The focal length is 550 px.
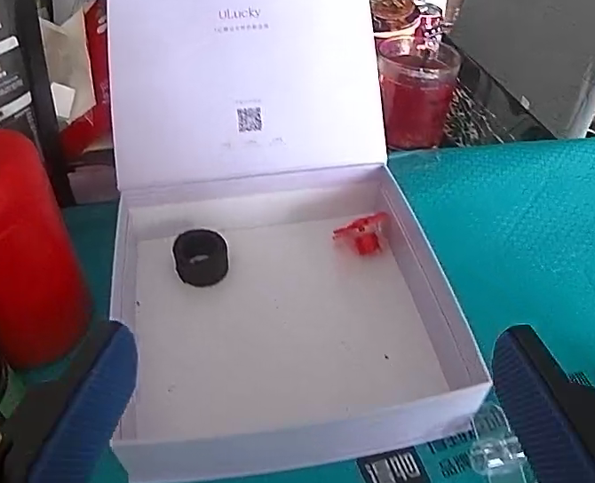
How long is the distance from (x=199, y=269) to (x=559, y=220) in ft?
1.069

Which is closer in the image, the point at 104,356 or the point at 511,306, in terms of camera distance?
the point at 104,356

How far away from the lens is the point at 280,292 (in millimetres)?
416

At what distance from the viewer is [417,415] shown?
0.300 metres

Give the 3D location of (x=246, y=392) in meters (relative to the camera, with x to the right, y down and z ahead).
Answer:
(-0.034, 0.102, 0.354)

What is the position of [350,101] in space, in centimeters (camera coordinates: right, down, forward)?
(4.3, -11.4, 43.3)

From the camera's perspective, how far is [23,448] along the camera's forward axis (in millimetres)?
74

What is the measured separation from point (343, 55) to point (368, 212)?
0.452 feet

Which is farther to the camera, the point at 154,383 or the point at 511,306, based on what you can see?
the point at 511,306

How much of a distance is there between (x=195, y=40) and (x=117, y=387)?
362 millimetres

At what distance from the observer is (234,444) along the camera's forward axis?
28.3 centimetres

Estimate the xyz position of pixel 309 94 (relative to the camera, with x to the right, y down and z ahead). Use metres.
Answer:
(0.010, -0.118, 0.428)

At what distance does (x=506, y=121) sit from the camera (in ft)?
2.040

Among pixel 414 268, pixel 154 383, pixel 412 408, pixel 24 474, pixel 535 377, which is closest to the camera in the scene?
pixel 24 474

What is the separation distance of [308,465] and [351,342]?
9.9 cm

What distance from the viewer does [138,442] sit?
0.881ft

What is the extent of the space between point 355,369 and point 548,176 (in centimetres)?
29.4

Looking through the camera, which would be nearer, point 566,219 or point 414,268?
point 414,268

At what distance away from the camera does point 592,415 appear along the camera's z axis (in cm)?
7.9

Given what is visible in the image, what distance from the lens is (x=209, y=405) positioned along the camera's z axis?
13.64 inches

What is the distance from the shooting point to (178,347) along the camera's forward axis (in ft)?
1.241

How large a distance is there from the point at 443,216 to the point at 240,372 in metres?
0.232

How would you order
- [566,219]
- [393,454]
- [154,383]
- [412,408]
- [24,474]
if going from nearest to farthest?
1. [24,474]
2. [412,408]
3. [393,454]
4. [154,383]
5. [566,219]
